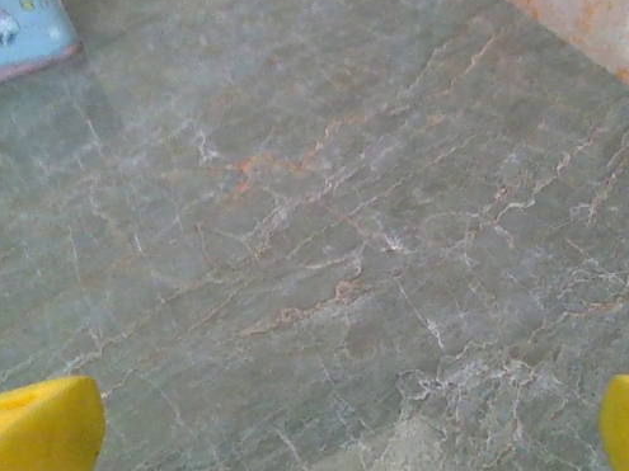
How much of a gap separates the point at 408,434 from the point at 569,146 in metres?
0.159

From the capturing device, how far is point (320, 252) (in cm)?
20.3

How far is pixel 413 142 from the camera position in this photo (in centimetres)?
23.9

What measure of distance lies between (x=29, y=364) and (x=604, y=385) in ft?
0.647

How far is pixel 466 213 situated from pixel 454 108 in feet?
0.238

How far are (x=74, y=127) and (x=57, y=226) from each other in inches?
2.73

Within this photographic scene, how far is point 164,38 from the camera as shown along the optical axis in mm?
315

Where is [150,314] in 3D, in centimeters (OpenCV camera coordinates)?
(-6.1, 2.9, 19.1)

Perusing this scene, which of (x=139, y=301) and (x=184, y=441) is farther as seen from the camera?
(x=139, y=301)

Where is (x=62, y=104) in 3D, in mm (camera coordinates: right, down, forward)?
(-138, -72, 278)

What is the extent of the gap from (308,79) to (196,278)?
5.42 inches

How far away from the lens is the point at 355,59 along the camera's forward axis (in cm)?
28.7

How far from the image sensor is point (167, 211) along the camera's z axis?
0.732 feet

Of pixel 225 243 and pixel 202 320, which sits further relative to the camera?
pixel 225 243

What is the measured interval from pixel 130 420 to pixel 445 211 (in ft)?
0.467

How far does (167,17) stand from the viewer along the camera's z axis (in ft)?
1.089

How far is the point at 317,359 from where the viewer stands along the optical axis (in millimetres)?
174

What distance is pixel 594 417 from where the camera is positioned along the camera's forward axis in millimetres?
154

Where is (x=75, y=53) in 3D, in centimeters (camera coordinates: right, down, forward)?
(-14.7, -11.3, 31.1)

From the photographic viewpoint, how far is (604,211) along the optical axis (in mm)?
204

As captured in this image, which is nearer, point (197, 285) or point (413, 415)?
point (413, 415)

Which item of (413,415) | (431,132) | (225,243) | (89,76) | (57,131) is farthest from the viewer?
(89,76)

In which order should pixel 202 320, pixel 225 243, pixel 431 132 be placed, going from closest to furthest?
pixel 202 320
pixel 225 243
pixel 431 132
